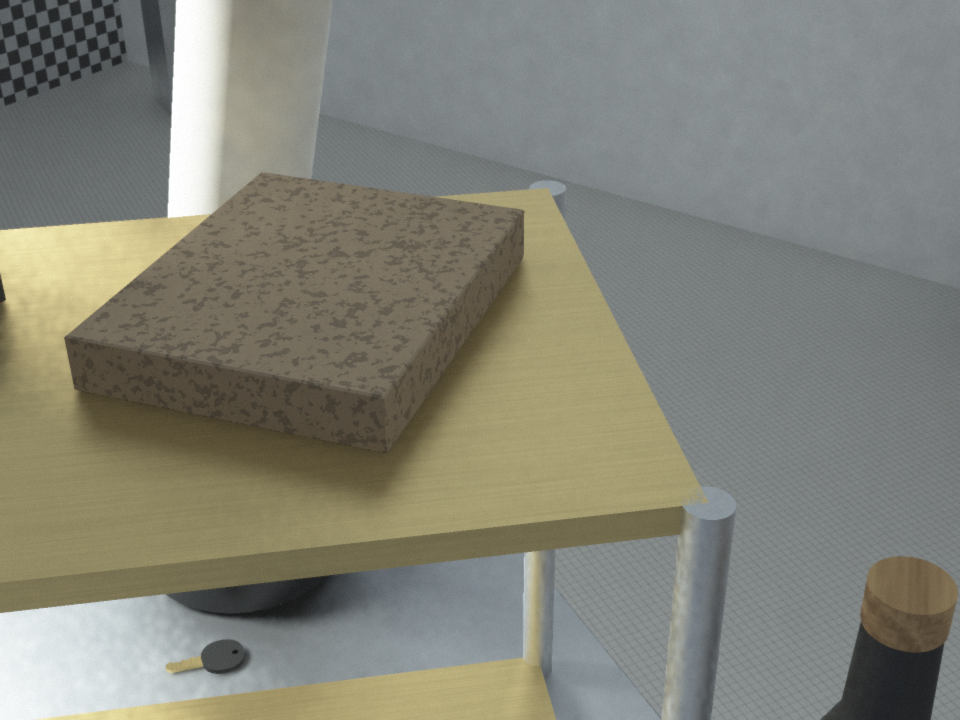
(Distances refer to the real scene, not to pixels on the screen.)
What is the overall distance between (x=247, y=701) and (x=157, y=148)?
128.32 inches

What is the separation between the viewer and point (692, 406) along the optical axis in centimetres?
270.6

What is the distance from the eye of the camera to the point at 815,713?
6.570 feet

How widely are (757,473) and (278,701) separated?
182.6 cm

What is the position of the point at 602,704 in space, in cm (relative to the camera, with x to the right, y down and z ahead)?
(7.5, 21.0, 81.6)

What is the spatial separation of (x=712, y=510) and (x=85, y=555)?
20.5cm

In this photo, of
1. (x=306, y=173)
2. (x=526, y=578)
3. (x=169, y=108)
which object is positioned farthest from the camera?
(x=169, y=108)

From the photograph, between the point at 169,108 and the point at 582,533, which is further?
the point at 169,108

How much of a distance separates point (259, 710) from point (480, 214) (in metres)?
0.369

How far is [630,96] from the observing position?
3.410 metres

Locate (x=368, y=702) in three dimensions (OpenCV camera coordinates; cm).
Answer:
(-6.7, 20.5, 80.2)

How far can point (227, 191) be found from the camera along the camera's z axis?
0.724m

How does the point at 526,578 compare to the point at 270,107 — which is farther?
the point at 526,578

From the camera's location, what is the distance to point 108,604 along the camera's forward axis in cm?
89.5

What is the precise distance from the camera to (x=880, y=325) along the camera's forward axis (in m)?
2.975

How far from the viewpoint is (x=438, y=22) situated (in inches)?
144.27

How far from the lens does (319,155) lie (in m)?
3.808
